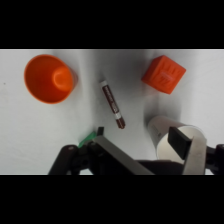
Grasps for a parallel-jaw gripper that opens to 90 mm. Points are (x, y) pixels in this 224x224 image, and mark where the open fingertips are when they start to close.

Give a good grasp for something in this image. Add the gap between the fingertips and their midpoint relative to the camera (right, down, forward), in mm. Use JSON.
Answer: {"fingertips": [[106, 108], [120, 102]], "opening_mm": 38, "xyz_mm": [3, -19, 292]}

